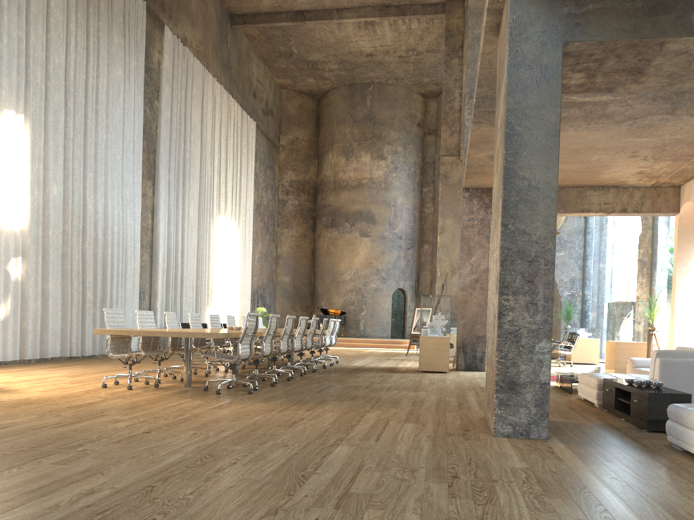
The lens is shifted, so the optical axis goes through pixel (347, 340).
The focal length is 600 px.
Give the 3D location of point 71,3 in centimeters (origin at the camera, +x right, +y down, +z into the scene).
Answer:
(-546, -667, 1179)

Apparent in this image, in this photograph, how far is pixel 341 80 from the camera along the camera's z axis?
26.0 meters

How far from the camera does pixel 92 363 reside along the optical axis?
11.5 metres

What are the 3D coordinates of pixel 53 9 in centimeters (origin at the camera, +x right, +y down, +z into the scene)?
(-556, -628, 1130)

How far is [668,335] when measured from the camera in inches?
1015

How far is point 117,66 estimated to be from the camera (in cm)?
1352

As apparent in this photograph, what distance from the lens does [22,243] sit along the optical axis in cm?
1078

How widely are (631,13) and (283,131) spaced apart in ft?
78.9

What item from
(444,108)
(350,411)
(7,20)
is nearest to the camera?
(350,411)

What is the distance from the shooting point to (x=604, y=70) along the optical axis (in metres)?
5.36

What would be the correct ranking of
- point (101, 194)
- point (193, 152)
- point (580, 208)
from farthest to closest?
point (193, 152), point (101, 194), point (580, 208)

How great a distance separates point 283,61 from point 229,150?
20.9 ft

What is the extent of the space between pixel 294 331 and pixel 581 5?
6.83 meters

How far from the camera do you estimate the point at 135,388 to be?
25.0ft

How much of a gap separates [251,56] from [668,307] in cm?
2092

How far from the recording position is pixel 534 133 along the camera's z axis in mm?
4909

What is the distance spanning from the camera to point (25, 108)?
10.7m

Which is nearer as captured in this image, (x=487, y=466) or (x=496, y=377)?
(x=487, y=466)

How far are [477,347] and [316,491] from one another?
981 cm

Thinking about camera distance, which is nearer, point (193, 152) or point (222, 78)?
point (193, 152)

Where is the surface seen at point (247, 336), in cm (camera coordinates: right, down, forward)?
(-126, -5, 758)

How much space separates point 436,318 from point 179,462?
2192 centimetres

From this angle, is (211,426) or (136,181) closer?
(211,426)
